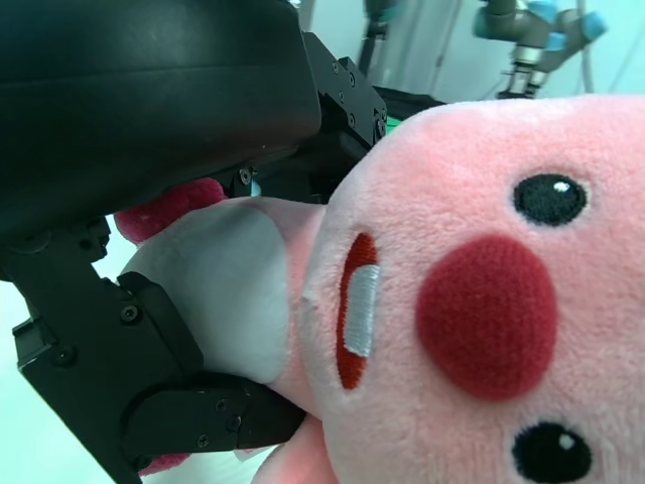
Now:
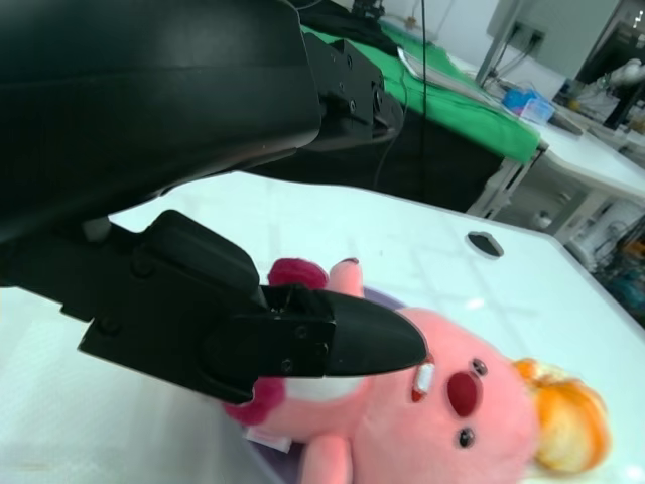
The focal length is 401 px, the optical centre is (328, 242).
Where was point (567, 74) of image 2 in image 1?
out of view
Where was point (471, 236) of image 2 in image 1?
out of view
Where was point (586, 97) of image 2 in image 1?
out of view
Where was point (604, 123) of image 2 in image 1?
out of view
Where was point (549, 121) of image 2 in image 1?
out of view
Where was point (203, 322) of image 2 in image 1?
on the gripper
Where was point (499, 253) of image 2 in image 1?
out of view
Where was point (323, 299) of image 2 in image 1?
on the gripper
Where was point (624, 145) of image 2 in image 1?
out of view
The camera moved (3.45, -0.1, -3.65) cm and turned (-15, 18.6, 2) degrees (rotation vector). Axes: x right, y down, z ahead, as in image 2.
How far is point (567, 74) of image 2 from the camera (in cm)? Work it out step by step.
In image 1: out of view, so can't triangulate
Estimated depth ≈ 121.1 cm
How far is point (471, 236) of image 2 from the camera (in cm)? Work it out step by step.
In image 1: out of view, so can't triangulate
Estimated depth ≈ 60.6 cm
